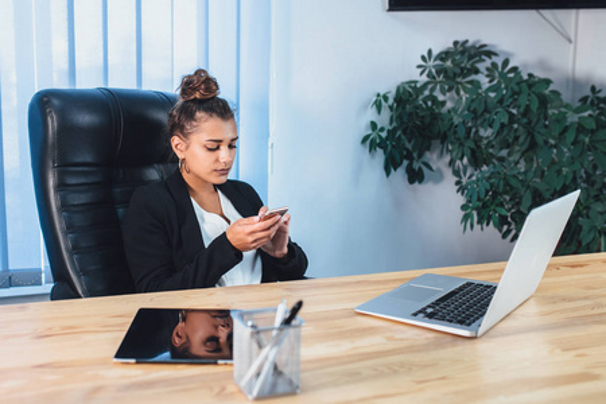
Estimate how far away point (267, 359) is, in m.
0.746
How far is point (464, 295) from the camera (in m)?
1.090
